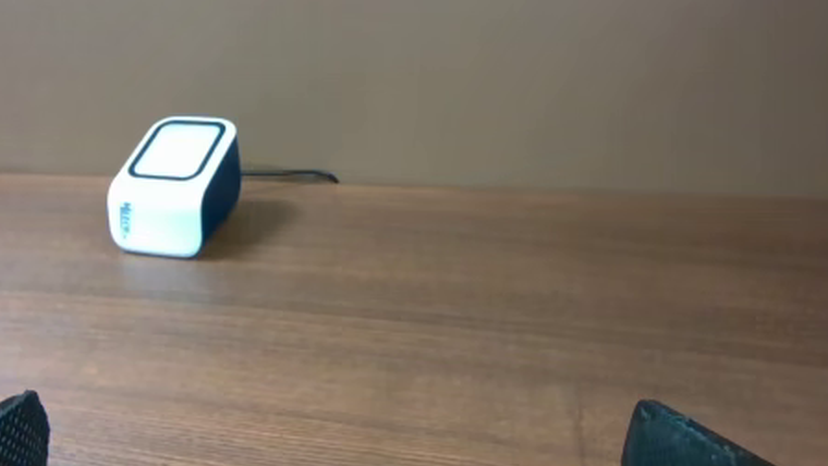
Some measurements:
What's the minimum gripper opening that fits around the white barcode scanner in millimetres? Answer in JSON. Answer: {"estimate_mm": 112}
